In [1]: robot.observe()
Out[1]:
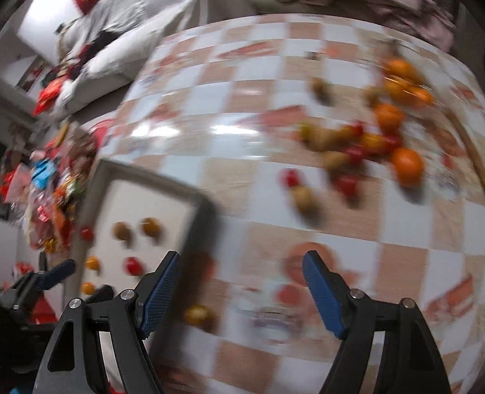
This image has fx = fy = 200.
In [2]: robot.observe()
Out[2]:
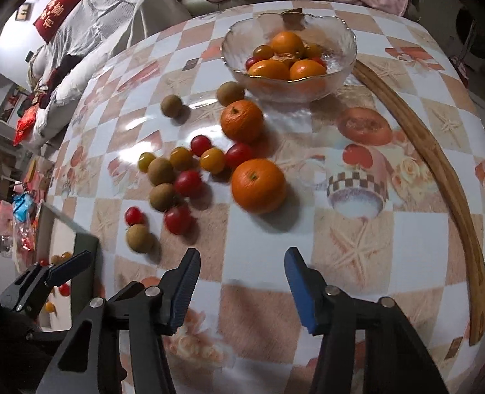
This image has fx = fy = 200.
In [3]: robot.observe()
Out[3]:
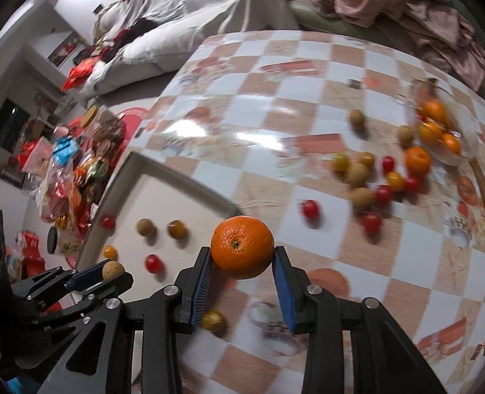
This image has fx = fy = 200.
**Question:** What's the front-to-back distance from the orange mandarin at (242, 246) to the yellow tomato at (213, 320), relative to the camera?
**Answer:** About 2.6 inches.

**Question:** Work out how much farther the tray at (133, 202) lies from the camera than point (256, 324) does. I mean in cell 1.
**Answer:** About 3.1 inches.

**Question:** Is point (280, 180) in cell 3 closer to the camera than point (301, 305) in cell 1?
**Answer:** No.

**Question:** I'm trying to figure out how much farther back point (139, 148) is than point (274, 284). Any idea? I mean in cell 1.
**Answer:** About 4.0 inches.

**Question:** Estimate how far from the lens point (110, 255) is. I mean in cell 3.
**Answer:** About 9.4 inches.

